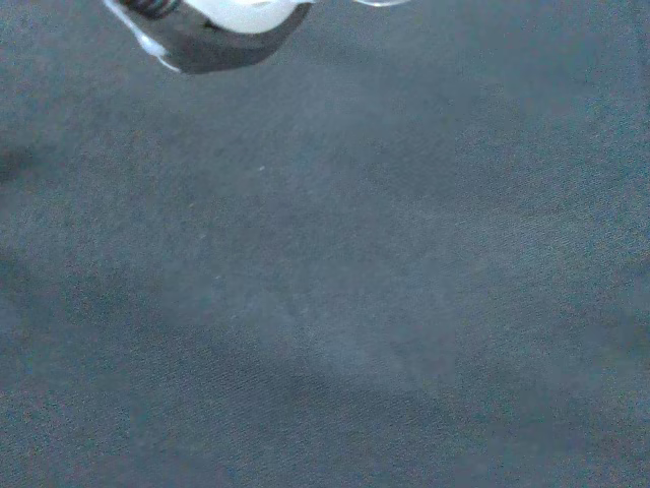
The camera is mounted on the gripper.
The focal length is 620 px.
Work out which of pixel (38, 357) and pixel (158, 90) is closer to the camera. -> Pixel (38, 357)
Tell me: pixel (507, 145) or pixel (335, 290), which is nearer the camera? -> Pixel (335, 290)
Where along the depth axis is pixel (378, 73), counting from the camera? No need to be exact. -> ~25 centimeters
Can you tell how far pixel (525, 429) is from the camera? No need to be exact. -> ~18 centimeters
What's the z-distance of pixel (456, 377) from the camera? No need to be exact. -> ~19 centimeters
